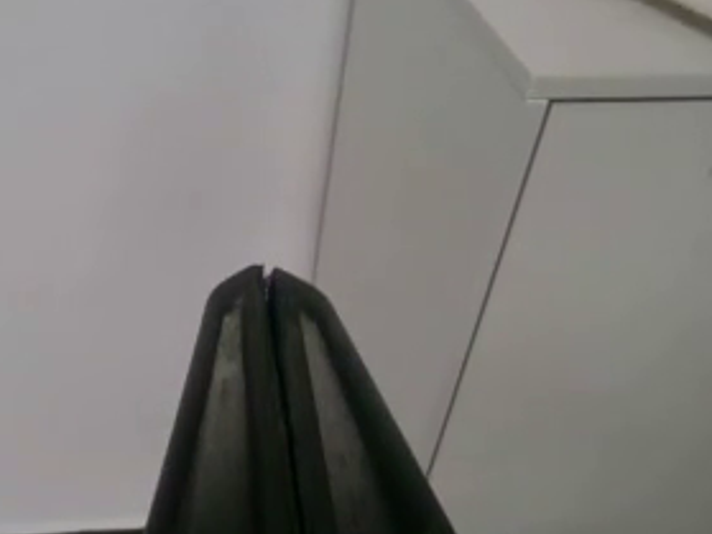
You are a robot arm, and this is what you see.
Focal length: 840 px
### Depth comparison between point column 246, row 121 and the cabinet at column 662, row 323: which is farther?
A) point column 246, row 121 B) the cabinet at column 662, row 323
A

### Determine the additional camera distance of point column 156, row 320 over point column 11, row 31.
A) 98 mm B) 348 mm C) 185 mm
C

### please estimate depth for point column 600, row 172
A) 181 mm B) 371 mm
B

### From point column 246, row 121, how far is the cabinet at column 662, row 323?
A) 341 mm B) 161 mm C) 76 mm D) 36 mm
A

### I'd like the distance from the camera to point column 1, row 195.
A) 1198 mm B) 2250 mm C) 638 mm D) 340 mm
C

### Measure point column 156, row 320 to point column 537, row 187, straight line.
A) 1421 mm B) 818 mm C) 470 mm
C

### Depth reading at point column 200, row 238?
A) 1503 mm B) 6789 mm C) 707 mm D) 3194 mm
C

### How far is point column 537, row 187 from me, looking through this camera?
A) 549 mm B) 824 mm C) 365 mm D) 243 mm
C

